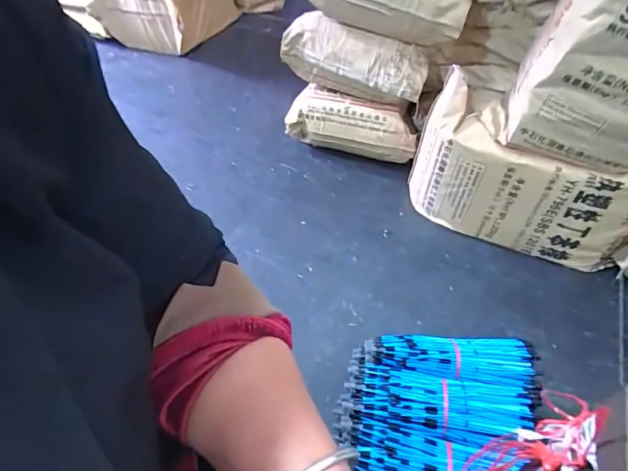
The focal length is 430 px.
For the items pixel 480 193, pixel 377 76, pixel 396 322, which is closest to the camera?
pixel 396 322

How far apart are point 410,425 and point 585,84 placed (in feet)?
2.865

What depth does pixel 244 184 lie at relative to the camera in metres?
1.730

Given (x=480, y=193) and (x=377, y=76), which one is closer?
(x=480, y=193)

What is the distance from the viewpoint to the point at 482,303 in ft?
4.215

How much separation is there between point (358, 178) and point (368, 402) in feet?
3.504

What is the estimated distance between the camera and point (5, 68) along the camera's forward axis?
0.398 feet

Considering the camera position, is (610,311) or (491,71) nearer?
(610,311)

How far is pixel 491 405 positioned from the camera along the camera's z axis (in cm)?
71.0

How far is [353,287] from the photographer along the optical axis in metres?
1.327

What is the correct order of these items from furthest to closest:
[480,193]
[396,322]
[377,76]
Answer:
[377,76], [480,193], [396,322]

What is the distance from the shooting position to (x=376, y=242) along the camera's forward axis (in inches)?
57.79

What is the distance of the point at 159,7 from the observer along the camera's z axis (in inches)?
96.76

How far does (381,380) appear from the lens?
0.768 metres

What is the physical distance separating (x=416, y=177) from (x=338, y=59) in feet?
1.621

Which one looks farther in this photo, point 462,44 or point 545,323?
point 462,44

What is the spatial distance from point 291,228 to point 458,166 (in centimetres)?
59.3

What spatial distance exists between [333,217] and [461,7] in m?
0.740

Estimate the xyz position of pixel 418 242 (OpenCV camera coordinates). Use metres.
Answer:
(0.357, 0.026, 1.465)

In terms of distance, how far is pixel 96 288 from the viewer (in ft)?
0.510

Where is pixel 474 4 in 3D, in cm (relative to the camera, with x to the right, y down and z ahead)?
(47.6, -68.4, 128.8)

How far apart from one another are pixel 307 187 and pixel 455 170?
1.812 ft

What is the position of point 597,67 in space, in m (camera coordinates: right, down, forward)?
(0.633, -0.375, 0.955)
